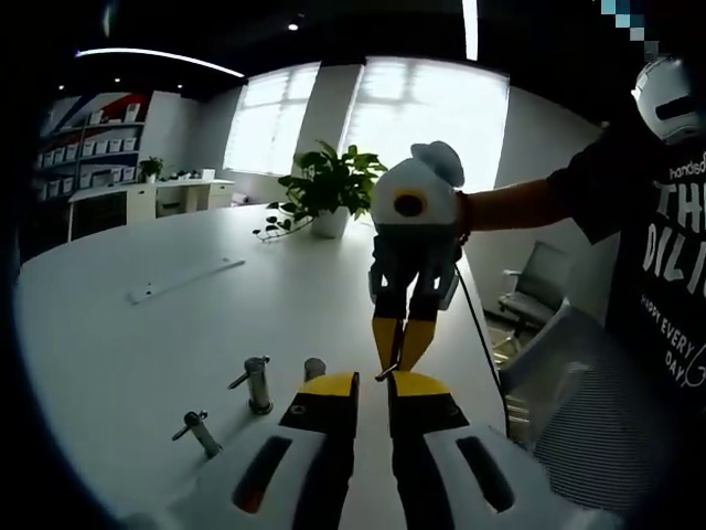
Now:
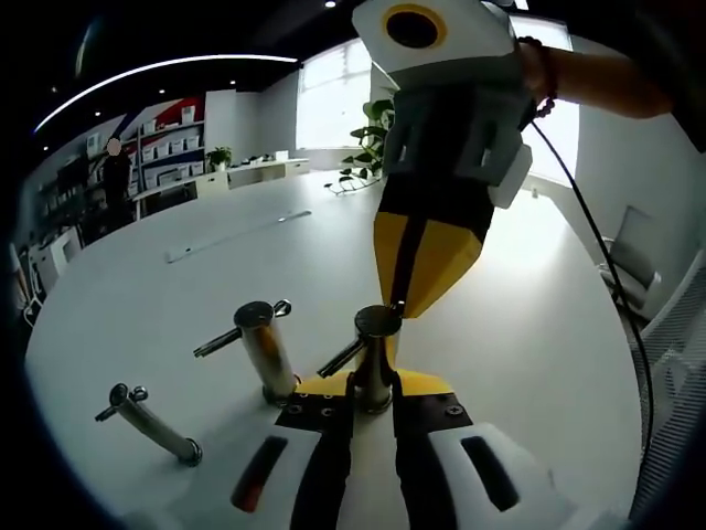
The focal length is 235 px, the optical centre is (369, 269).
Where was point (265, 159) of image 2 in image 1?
[192, 176]
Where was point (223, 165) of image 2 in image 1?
[153, 177]
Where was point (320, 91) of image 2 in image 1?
[257, 112]
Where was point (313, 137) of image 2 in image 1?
[240, 159]
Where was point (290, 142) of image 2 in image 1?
[218, 161]
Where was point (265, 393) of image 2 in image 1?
[250, 406]
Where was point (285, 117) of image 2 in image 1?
[218, 133]
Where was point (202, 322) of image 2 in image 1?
[188, 363]
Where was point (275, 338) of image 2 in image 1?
[265, 375]
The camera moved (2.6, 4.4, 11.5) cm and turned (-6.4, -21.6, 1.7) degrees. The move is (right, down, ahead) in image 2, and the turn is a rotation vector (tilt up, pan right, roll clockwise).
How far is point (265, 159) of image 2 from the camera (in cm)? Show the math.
Same point in image 1: (192, 176)
Lens distortion: too large to triangulate
Depth by eye ≈ 318.9 cm
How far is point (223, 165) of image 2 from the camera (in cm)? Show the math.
Same point in image 1: (153, 177)
Lens distortion: too large to triangulate
Depth by eye ≈ 248.4 cm
